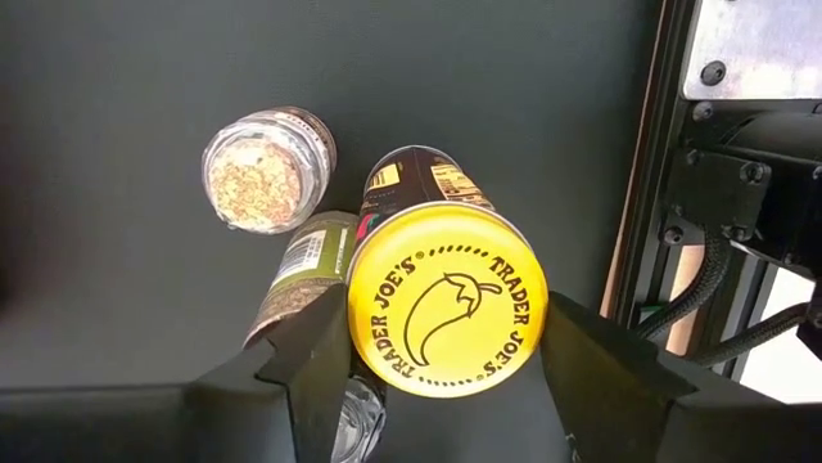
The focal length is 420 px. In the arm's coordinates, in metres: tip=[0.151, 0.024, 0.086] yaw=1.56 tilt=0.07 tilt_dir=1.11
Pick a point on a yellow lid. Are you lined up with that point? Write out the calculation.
Yellow lid: at (450, 288)
Going straight down, the gripper lands at: (452, 303)
Offset right in the image ≈ -0.002 m
Offset up in the image ≈ 0.009 m
Image right, in the arm's axes = (cos(yaw), sin(yaw)) = (cos(1.56), sin(1.56)) = (0.011, 1.000)
Image up, in the arm's axes = (-sin(yaw), cos(yaw)) = (-1.000, 0.011)
Move = offset right × image right + offset up × image up = -0.002 × (0.011, 1.000) + 0.009 × (-1.000, 0.011) = (-0.009, -0.002) m
Goal = tip + move = (0.151, 0.024) + (-0.009, -0.002) = (0.142, 0.022) m
Length of the move = √((-0.009)² + (-0.002)²) = 0.009 m
Lined up (within 0.02 m)? 0.009 < 0.02, so yes
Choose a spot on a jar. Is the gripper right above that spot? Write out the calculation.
Jar: at (270, 156)
Going straight down, the gripper lands at: (452, 303)
Offset right in the image ≈ -0.054 m
Offset up in the image ≈ 0.030 m
Image right, in the arm's axes = (cos(yaw), sin(yaw)) = (cos(1.56), sin(1.56)) = (0.011, 1.000)
Image up, in the arm's axes = (-sin(yaw), cos(yaw)) = (-1.000, 0.011)
Move = offset right × image right + offset up × image up = -0.054 × (0.011, 1.000) + 0.030 × (-1.000, 0.011) = (-0.031, -0.054) m
Goal = tip + move = (0.151, 0.024) + (-0.031, -0.054) = (0.120, -0.030) m
Length of the move = √((-0.031)² + (-0.054)²) = 0.062 m
Lined up (within 0.02 m)? 0.062 ≥ 0.02, so no
